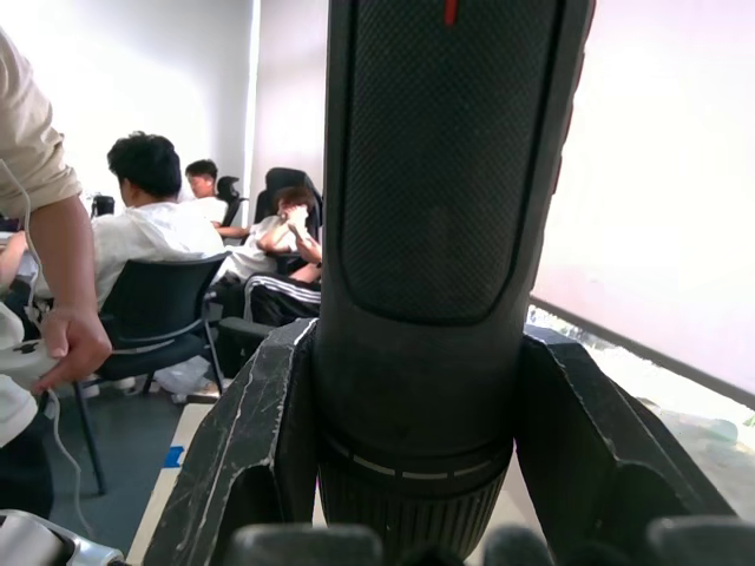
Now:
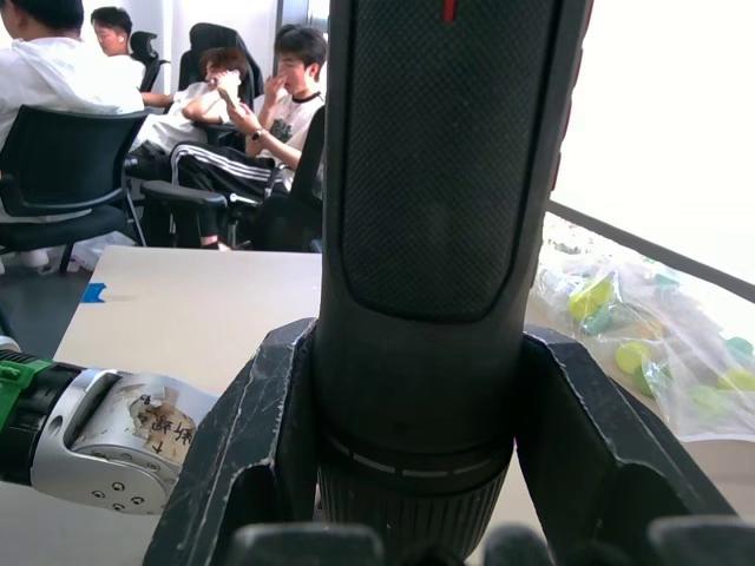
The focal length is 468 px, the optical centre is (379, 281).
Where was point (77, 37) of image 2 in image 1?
[175, 200]
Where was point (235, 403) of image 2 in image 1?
on the gripper
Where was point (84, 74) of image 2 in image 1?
[177, 229]
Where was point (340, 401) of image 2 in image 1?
on the gripper
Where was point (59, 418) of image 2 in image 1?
out of view
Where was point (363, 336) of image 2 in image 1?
on the gripper
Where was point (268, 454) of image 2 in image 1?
on the gripper
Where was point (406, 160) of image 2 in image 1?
on the gripper
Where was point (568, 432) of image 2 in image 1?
on the gripper
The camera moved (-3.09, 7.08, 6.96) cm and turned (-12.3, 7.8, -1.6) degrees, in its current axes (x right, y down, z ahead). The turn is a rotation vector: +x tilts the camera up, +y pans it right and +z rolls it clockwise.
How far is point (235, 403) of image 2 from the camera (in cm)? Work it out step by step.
In image 1: it moves with the camera, so can't triangulate
Depth ~ 6.5 cm
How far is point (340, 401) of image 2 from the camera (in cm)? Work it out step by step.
In image 1: it moves with the camera, so can't triangulate
Depth ~ 7.5 cm
